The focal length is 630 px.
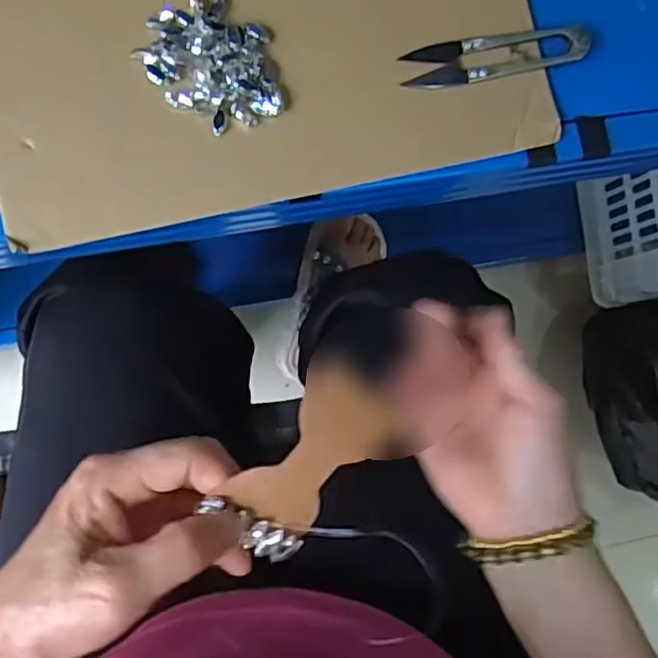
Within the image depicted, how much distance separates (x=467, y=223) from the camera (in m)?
0.840

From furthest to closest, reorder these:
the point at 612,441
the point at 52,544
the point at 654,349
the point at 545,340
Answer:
the point at 545,340
the point at 612,441
the point at 654,349
the point at 52,544

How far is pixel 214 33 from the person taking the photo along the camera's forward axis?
1.035ft

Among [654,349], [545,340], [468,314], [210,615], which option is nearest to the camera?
[468,314]

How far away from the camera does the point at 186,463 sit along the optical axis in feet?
0.852

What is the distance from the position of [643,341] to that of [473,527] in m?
0.588

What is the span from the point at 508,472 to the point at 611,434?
0.645 m

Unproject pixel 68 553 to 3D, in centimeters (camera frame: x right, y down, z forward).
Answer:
(-9.8, 8.4, 23.8)

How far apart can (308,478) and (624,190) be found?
727 mm

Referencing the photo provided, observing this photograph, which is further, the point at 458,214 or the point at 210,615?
the point at 458,214

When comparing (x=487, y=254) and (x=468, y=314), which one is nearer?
(x=468, y=314)

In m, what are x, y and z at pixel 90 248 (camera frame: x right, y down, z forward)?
(-0.120, -0.041, 0.319)

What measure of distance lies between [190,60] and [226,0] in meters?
0.039

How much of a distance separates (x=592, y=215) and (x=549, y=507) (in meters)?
0.687

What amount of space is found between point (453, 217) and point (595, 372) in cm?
29.1

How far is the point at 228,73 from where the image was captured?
316 millimetres

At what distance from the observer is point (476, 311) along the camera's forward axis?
12.91 inches

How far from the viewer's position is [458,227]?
0.836 metres

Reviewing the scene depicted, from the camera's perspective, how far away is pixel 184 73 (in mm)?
316

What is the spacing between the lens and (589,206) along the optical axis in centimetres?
88.4

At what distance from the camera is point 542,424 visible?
11.80 inches

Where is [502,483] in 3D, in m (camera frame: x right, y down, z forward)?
(0.082, 0.073, 0.301)

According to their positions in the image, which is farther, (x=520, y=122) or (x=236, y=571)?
(x=520, y=122)
